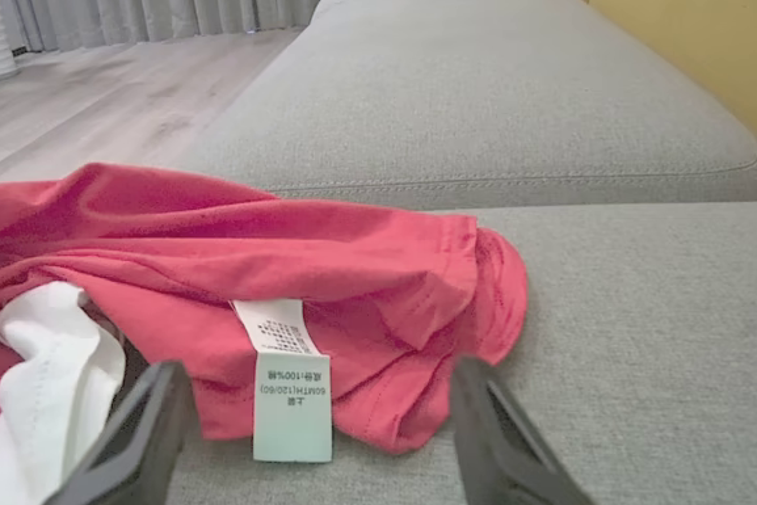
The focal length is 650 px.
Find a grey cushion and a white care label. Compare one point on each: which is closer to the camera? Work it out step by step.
Grey cushion: pixel (450, 96), depth: about 61.9 cm
White care label: pixel (293, 369), depth: about 20.3 cm
Comparison: 20.3 < 61.9
Closer to the camera: white care label
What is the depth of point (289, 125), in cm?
62.5
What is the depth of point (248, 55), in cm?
288.4
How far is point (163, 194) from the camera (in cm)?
26.5
